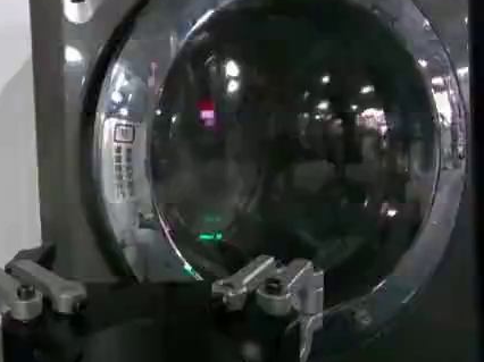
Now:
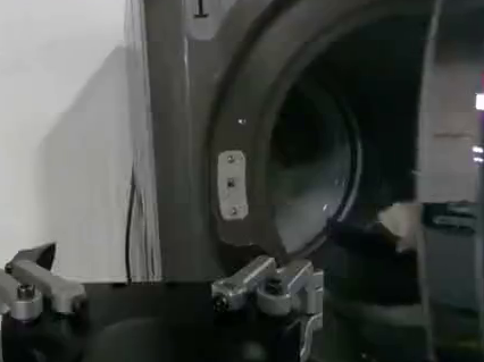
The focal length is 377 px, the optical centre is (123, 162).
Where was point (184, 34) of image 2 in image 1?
[62, 18]
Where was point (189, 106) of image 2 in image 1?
[66, 84]
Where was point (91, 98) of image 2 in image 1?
[17, 91]
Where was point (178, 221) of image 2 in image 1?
[58, 194]
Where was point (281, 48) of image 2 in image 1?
[153, 35]
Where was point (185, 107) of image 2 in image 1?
[63, 85]
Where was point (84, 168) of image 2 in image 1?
[9, 160]
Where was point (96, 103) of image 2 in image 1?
[22, 96]
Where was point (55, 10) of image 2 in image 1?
out of view
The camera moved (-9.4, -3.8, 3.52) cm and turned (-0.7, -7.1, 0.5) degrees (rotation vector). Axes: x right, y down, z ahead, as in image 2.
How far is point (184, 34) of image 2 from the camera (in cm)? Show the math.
Match in image 1: (62, 18)
Lens distortion: small
Without the rotation = (62, 18) rotated by (0.7, 7.1, -0.5) degrees = (108, 15)
Shift in x = 108 − 184 = -76 px
Pixels from centre = 108 − 123 = -15 px
Depth = (focal length × move right − pixels from centre × move ahead) / shift = (377 × (-9.4) − (-15) × 3.52) / (-76) = (-3543.8 − (-52.8)) / (-76) = -3491 / (-76) = 45.9 cm
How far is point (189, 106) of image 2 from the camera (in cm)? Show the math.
Match in image 1: (66, 84)
Lens distortion: small
Without the rotation = (66, 84) rotated by (0.7, 7.1, -0.5) degrees = (112, 80)
Shift in x = 112 − 189 = -77 px
Pixels from centre = 112 − 123 = -11 px
Depth = (focal length × move right − pixels from centre × move ahead) / shift = (377 × (-9.4) − (-11) × 3.52) / (-77) = (-3543.8 − (-38.72)) / (-77) = -3505.08 / (-77) = 45.5 cm
